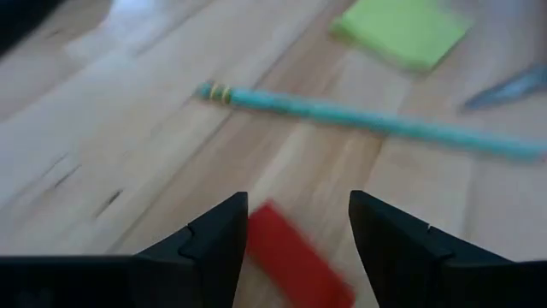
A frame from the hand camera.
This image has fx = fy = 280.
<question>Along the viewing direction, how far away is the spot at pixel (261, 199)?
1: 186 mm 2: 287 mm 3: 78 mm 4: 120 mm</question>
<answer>4: 120 mm</answer>
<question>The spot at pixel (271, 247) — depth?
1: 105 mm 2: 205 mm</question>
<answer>1: 105 mm</answer>
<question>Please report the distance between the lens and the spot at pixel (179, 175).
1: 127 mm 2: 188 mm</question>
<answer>1: 127 mm</answer>
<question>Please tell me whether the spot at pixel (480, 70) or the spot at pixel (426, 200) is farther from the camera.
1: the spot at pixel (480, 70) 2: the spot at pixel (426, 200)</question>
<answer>1: the spot at pixel (480, 70)</answer>
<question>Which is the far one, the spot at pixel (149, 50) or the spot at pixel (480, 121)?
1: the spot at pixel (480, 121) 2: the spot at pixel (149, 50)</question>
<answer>2: the spot at pixel (149, 50)</answer>
